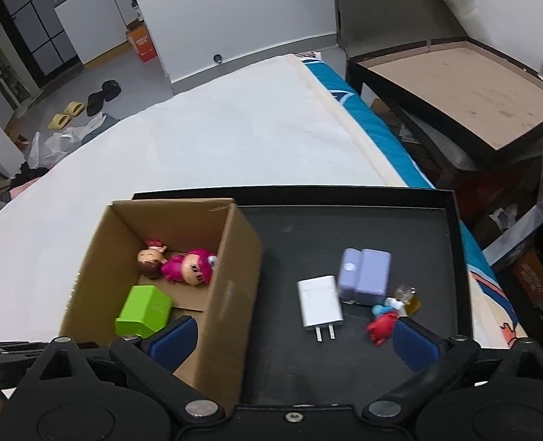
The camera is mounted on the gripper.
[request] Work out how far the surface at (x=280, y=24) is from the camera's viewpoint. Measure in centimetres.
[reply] It's roughly 124.7 centimetres from the lens.
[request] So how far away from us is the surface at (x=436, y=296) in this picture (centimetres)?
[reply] It's about 25.5 centimetres away.
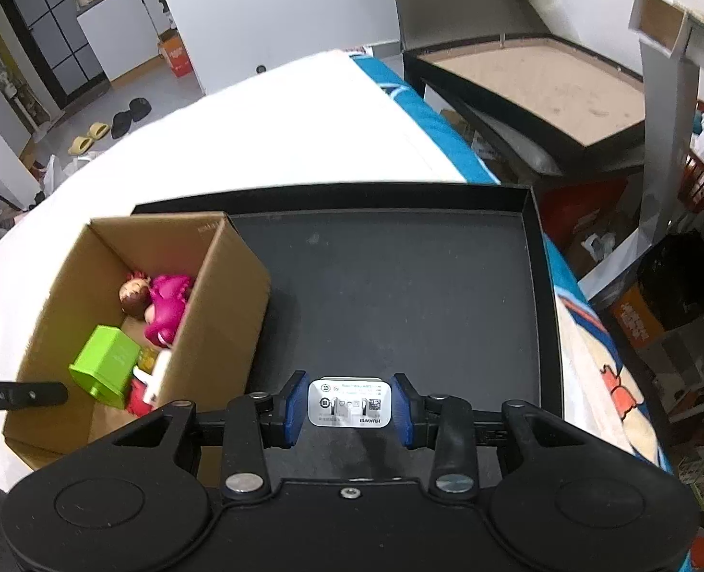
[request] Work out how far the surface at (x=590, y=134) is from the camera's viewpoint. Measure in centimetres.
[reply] It's roughly 33.3 centimetres from the lens.
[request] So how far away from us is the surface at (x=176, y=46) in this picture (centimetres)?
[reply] It's about 141.7 centimetres away.
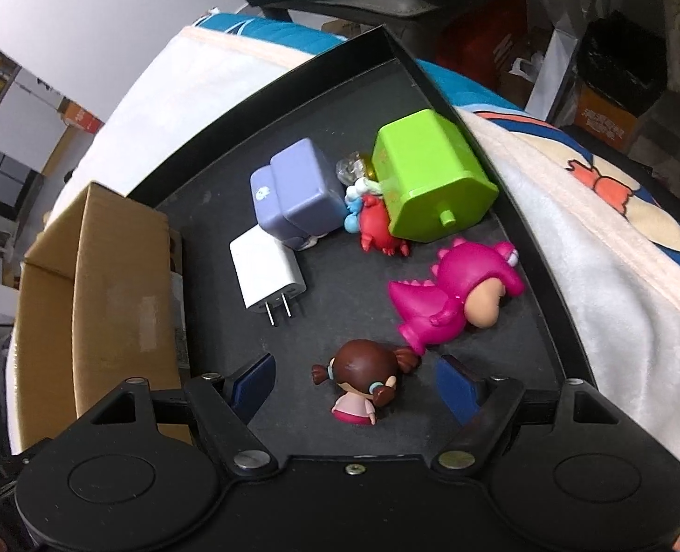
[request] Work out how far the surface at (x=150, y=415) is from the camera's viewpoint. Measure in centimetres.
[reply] It's roughly 6.8 centimetres from the lens.
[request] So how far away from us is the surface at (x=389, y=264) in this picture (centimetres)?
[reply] It's about 17.7 centimetres away.
